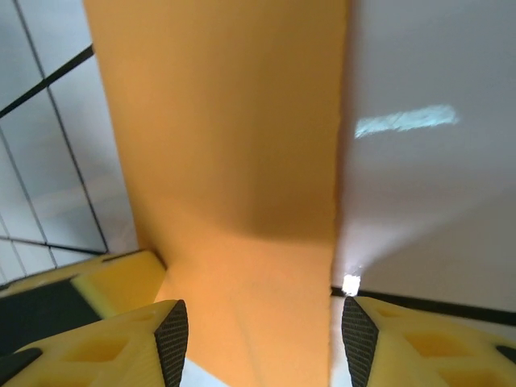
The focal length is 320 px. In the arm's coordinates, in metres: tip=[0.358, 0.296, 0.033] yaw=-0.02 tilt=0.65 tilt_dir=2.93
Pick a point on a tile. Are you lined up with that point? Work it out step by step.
Tile: pixel (31, 126)
Where the gripper would land if lowered straight down: (297, 283)
Gap right in the image ≈ -0.188 m
Gap up in the image ≈ 0.042 m
Image right, in the arm's axes = (cos(yaw), sin(yaw)) = (cos(-0.02), sin(-0.02)) = (1.000, -0.020)
Image up, in the arm's axes = (-sin(yaw), cos(yaw)) = (0.020, 1.000)
Move = gap right × image right + gap up × image up = -0.188 × (1.000, -0.020) + 0.042 × (0.020, 1.000) = (-0.187, 0.046) m
New position = tip + move = (0.358, 0.296) + (-0.187, 0.046) = (0.171, 0.342) m
Length of the move = √((-0.187)² + 0.046²) = 0.193 m
Lined up (within 0.02 m)? 0.193 ≥ 0.02, so no
